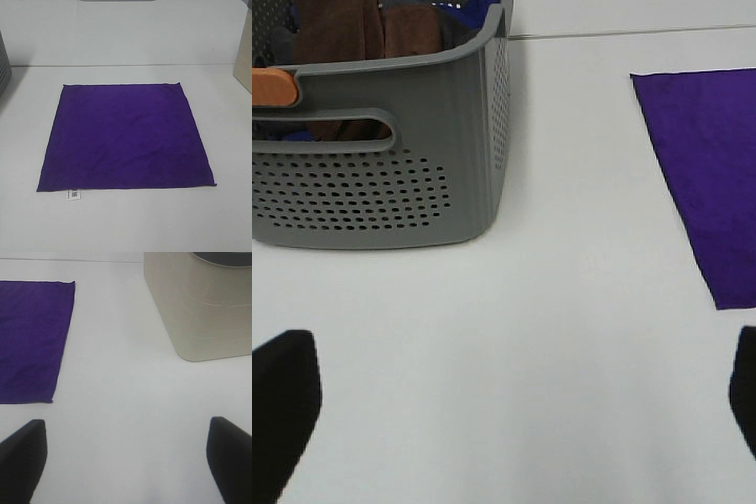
In this picture, how far from the camera is the spot at pixel x=400, y=311? Answer in m. Estimated at 0.422 m.
In this picture, how far from the camera is the spot at pixel x=727, y=166? Answer in m. Estimated at 0.502 m.
In this picture, how far from the camera is the spot at pixel x=616, y=88? Answer in m. Estimated at 0.599 m.
In this picture, how far from the camera is the spot at pixel x=594, y=236? Answer in m. Estimated at 0.456 m.
